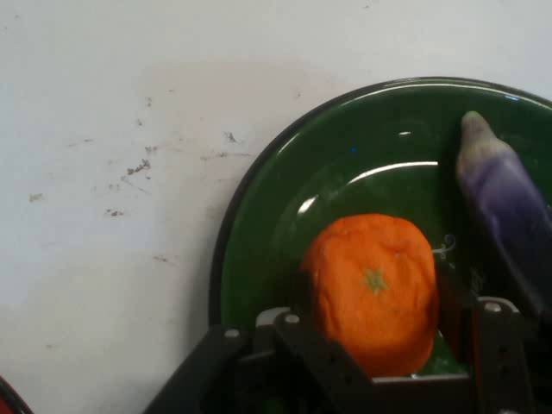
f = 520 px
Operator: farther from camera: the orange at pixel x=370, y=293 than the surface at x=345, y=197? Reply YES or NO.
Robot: NO.
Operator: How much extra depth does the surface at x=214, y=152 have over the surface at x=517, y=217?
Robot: 36 millimeters.
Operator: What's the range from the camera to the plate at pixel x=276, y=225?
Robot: 238 millimeters.
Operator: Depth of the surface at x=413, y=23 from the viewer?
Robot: 321 millimeters.
